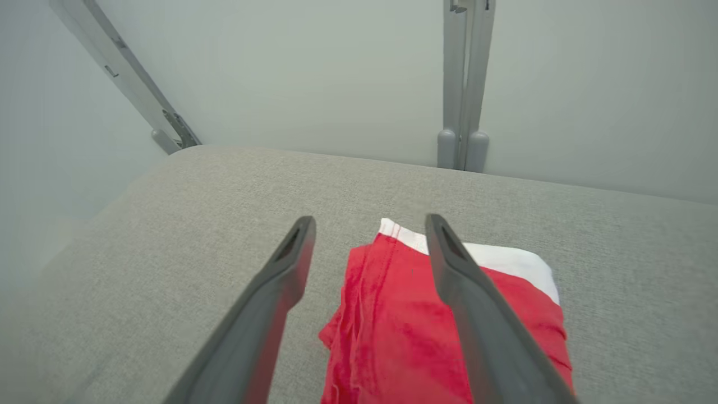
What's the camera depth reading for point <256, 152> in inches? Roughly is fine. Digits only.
20
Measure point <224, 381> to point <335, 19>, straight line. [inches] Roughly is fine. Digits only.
24
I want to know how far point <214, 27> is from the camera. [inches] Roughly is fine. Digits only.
26
